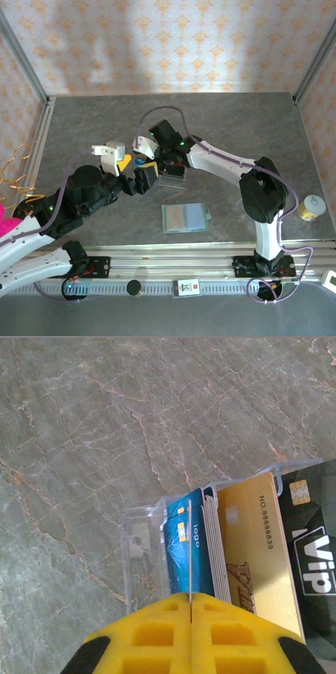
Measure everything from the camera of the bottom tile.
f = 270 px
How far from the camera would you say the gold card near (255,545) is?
0.127 m
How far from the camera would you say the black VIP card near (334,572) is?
0.111 m
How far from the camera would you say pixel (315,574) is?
0.117 m
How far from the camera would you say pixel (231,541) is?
0.139 m
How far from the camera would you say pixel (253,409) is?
0.233 m
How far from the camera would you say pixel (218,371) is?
0.238 m
